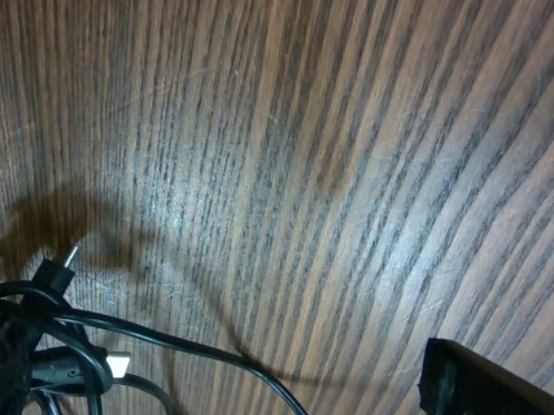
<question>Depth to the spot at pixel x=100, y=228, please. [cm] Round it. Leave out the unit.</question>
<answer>11</answer>
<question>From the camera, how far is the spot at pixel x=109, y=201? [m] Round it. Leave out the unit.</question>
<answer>0.11</answer>
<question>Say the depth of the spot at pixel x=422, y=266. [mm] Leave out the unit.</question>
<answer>130</answer>
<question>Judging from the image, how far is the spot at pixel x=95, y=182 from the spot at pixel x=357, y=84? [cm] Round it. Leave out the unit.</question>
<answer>7</answer>
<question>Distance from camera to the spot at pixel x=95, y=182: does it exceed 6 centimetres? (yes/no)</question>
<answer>yes</answer>
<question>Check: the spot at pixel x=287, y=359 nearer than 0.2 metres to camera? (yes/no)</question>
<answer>yes</answer>
